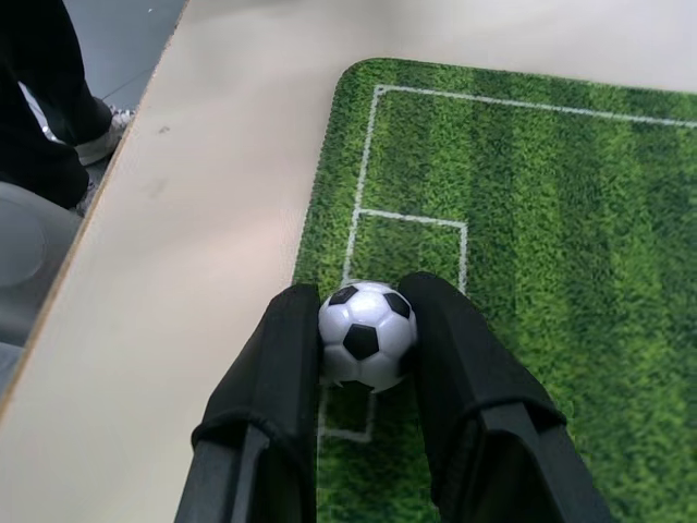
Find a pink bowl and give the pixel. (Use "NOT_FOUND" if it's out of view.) NOT_FOUND
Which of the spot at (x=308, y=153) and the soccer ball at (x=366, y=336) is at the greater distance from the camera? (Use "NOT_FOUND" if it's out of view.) the spot at (x=308, y=153)
